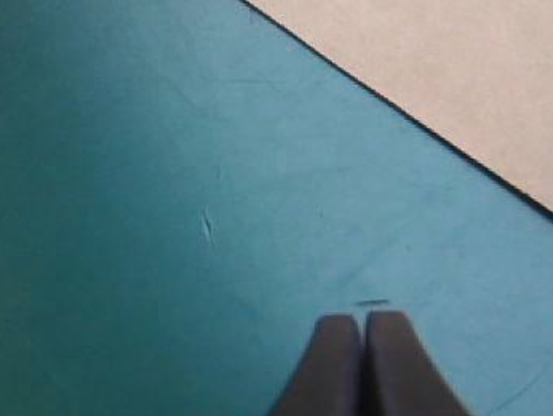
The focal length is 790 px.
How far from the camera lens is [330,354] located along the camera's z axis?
0.102 meters

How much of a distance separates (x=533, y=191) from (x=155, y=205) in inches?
4.29

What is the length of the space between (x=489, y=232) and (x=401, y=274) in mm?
28

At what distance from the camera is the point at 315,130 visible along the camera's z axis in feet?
0.771

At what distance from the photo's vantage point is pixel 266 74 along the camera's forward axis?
0.795 ft

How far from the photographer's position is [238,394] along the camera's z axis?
0.711 feet

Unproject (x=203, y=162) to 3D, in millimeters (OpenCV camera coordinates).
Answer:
(-21, -14, 237)

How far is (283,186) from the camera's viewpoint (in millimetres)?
231

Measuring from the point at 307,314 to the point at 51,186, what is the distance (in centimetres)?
8.5

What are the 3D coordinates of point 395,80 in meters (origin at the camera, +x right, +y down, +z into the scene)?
(0.036, -0.038, 0.235)

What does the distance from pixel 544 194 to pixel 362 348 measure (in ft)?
0.441

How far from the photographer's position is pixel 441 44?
0.236m

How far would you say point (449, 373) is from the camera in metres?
0.211

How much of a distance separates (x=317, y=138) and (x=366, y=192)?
0.023m

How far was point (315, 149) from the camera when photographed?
0.233m

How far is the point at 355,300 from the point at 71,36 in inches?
4.83

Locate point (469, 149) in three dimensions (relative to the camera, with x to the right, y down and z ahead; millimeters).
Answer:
(56, -17, 226)

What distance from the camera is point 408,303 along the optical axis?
0.713 feet
